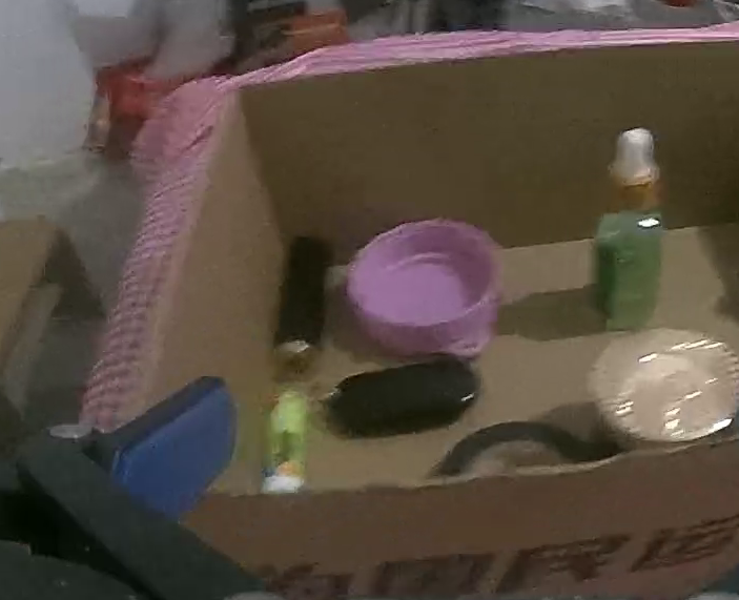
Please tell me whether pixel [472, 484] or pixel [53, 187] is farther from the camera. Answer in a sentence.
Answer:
Comparing pixel [472, 484] with pixel [53, 187], the object at greater depth is pixel [53, 187].
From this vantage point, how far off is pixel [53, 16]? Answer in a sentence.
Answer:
Pixel [53, 16] appears at a camera distance of 134.2 centimetres.
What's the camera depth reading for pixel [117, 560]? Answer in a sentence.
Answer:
From where the picture was taken, pixel [117, 560] is about 7.4 centimetres away.
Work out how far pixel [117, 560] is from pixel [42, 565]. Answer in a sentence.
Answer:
The actual distance between pixel [117, 560] and pixel [42, 565] is close to 0.8 centimetres.
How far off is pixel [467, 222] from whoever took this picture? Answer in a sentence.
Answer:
Judging by eye, pixel [467, 222] is 40.5 centimetres from the camera.
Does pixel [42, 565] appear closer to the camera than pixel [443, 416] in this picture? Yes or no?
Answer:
Yes.
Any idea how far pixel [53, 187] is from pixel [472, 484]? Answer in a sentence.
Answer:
The distance of pixel [53, 187] from pixel [472, 484] is about 142.0 centimetres.
